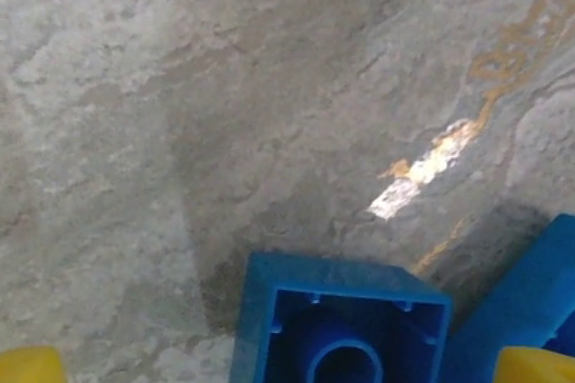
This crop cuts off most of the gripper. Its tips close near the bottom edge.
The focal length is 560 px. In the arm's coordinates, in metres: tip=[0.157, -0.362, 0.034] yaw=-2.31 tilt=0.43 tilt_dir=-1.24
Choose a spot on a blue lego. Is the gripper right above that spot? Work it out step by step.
Blue lego: at (341, 337)
Where the gripper would land: (277, 377)
Error right in the picture ≈ 0.010 m
Error up in the picture ≈ 0.008 m
Picture right, in the arm's axes = (cos(yaw), sin(yaw)) = (cos(-2.31), sin(-2.31)) = (-0.674, -0.739)
Picture up, in the arm's axes = (-sin(yaw), cos(yaw)) = (0.739, -0.674)
Move = error right × picture right + error up × picture up = 0.010 × (-0.674, -0.739) + 0.008 × (0.739, -0.674) = (-0.001, -0.013) m
Target = tip + move = (0.157, -0.362) + (-0.001, -0.013) = (0.156, -0.375) m
Length of the move = √((-0.001)² + (-0.013)²) = 0.013 m
Lined up (within 0.02 m)? 0.013 < 0.02, so yes
